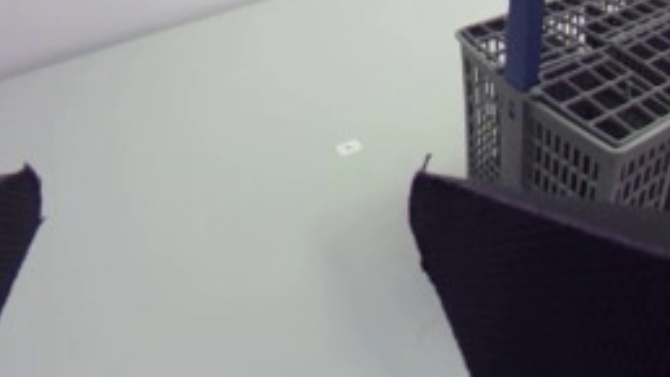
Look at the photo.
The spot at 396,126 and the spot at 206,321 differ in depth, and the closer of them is the spot at 206,321.
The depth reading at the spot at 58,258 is 411 millimeters.
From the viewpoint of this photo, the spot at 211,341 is 342 millimeters away.
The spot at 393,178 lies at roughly 439 millimeters from the camera.
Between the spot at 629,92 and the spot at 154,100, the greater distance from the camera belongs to the spot at 154,100.
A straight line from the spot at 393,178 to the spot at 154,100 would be 285 millimeters long.
